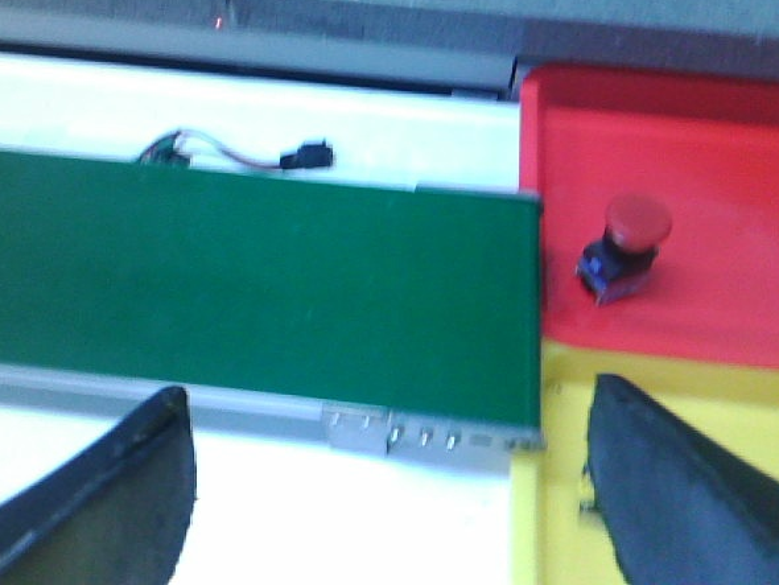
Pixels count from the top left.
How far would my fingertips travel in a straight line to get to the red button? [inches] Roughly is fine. 12 inches
